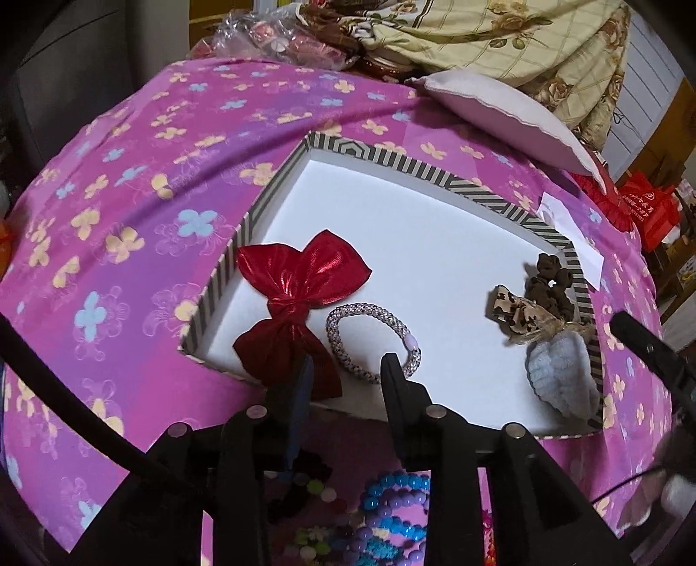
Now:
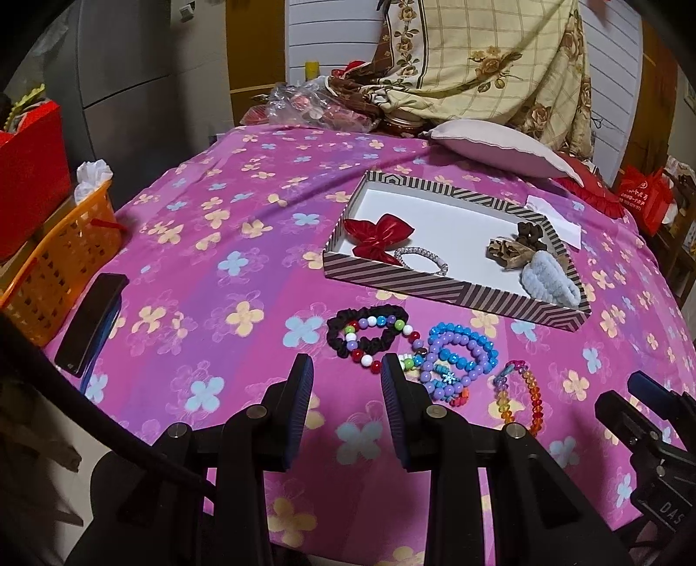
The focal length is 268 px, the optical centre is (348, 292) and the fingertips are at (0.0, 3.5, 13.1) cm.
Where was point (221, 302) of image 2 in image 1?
[79, 391]
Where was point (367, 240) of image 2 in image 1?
[276, 301]
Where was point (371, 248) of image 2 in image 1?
[280, 323]
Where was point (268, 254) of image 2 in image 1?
[130, 302]
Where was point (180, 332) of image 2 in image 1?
[51, 428]
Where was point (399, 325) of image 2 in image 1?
[315, 488]
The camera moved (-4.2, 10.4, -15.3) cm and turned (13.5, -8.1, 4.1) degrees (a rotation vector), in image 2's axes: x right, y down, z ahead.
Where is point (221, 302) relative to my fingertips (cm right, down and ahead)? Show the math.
Match in image 1: (79, 391)
Lens distortion: too large to triangulate
Estimated depth ≈ 26.9 cm
Right of the camera ≈ -13.8 cm
Down from the camera ≈ 1.1 cm
Offset = (right, down, depth) − fingertips = (-13.8, 1.1, 26.9) − (0.0, 3.5, 13.1) = (-13.8, -2.4, 13.8) cm
If I closed now, would that point be between the fingertips? no
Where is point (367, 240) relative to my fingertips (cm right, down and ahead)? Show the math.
Match in image 1: (276, 301)
Lens distortion: small
Without the rotation = (276, 301) rotated by (-13.5, 8.1, -4.1) degrees = (317, 369)
Disparity in y = 369 − 240 = 129 px
Pixels from centre = 369 − 292 = 77 px
Depth = (focal length × move down − pixels from centre × move ahead) ÷ disparity = (268 × 10.4 − 77 × (-15.3)) ÷ 129 = (2787.2 − (-1178.1)) ÷ 129 = 3965.3 ÷ 129 = 30.7 cm
Right of the camera = (x − centre x) × depth ÷ focal length = (367 − 348) × 30.7 ÷ 268 = 2.2 cm
Down from the camera = (y − centre y) × depth ÷ focal length = (240 − 292) × 30.7 ÷ 268 = -6.0 cm
Offset = (right, down, depth) − fingertips = (2.2, -6.0, 30.7) − (0.0, 3.5, 13.1) = (2.2, -9.5, 17.6) cm
If I closed now, would that point be between the fingertips? no
